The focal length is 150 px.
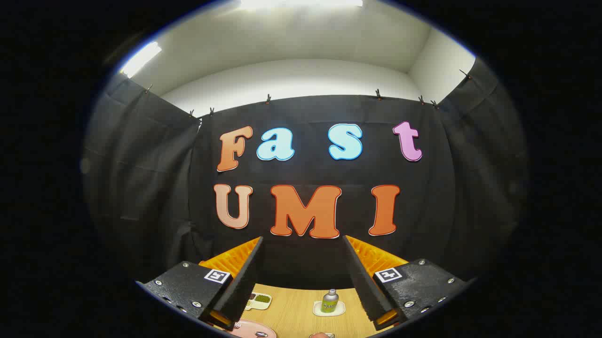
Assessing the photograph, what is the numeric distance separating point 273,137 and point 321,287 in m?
1.048

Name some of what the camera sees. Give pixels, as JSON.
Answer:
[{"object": "pink plate", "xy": [249, 328]}, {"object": "green label", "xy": [330, 301]}, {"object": "wooden table", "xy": [291, 312]}]

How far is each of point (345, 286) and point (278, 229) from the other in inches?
21.91

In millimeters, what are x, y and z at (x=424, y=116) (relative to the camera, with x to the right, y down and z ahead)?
(771, -435, 701)

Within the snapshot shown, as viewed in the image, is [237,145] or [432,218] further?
[237,145]

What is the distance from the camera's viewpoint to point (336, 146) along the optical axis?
775mm

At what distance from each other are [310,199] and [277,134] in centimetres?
46.8

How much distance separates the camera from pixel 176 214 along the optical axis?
755 millimetres

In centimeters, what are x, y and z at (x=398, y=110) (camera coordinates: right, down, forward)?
(58.3, -46.7, 75.1)

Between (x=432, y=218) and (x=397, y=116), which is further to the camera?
(x=397, y=116)

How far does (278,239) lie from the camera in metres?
0.754

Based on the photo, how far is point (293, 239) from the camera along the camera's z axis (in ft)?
2.420

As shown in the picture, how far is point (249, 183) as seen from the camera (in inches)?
33.03

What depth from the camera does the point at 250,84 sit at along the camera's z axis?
1.089m

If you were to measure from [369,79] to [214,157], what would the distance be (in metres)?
1.414

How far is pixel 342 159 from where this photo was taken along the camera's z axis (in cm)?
75.7

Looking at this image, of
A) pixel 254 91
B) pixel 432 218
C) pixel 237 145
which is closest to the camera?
pixel 432 218

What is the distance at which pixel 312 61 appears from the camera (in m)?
1.079
